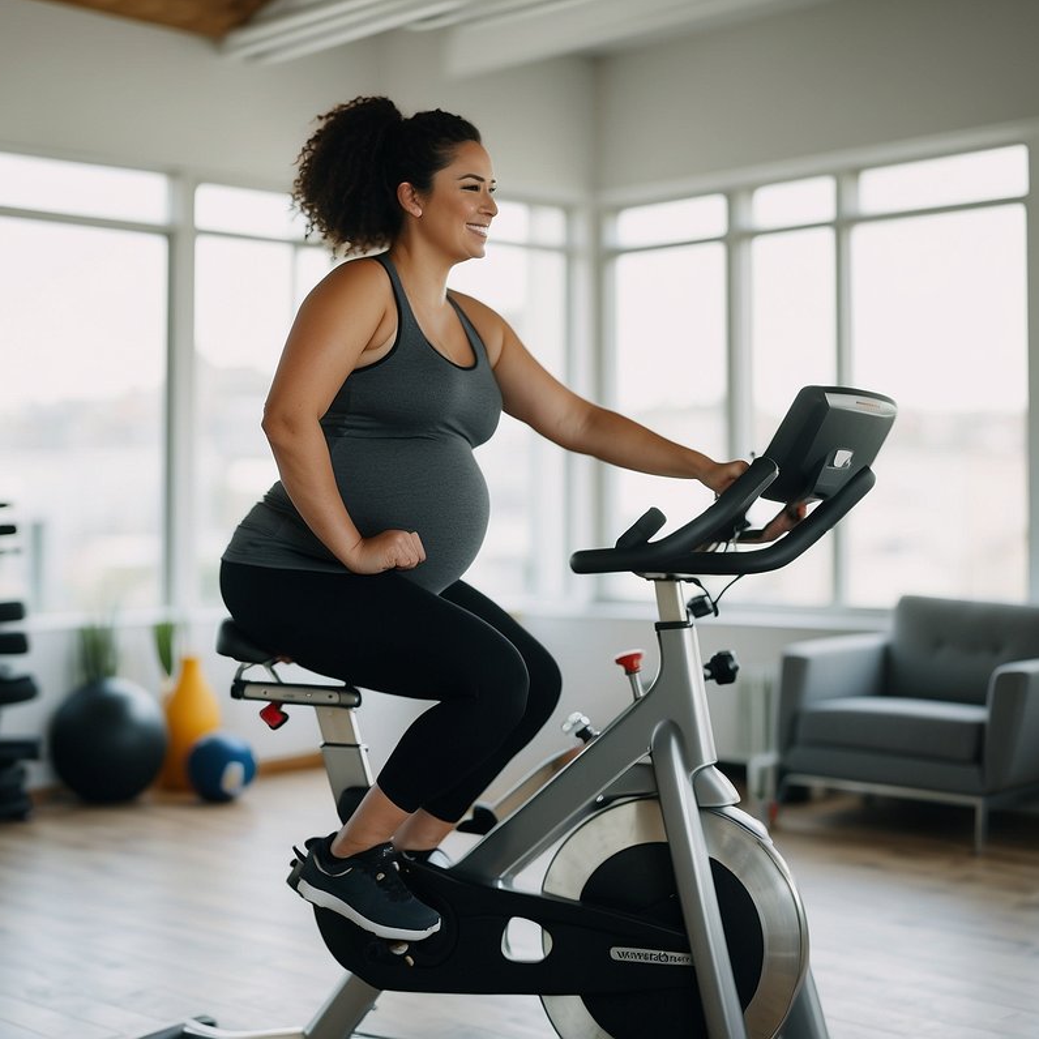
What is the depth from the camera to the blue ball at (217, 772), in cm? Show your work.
Opposite edges: (186, 769), (257, 769)
Actual size parallel to the image plane ≈ 26.2 cm
Size in pixels = 257 - 186 = 71 px
Focal length ≈ 1560 px
Depth = focal length · actual size / size in pixels = 1560 · 26.2 / 71 = 575.7 cm
